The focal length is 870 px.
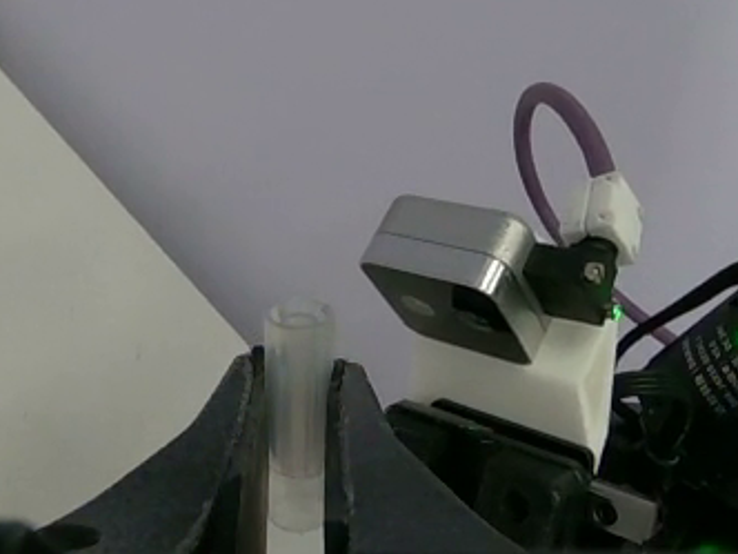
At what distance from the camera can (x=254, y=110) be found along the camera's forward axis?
2.602 ft

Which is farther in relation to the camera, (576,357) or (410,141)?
(410,141)

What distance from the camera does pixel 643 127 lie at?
0.698 meters

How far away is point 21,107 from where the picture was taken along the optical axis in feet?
2.620

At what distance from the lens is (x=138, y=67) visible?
81.3cm

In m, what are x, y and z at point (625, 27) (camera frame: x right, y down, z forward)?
(0.198, -0.193, 0.677)

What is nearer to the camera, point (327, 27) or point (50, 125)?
point (327, 27)

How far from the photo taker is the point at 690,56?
67.0 centimetres

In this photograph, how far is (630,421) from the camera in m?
0.291

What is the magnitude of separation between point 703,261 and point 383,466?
0.681 meters

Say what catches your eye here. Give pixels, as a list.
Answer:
- clear cap [298, 370]

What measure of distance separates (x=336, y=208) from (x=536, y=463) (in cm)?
59.8

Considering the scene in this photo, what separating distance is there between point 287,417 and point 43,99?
79.8 centimetres

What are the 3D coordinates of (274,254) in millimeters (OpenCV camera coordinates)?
(-91, -21, 835)

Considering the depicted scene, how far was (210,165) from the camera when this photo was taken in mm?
824

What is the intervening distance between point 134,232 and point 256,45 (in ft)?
0.675

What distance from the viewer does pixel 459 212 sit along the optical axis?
22.4 cm

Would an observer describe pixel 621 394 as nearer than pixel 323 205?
Yes
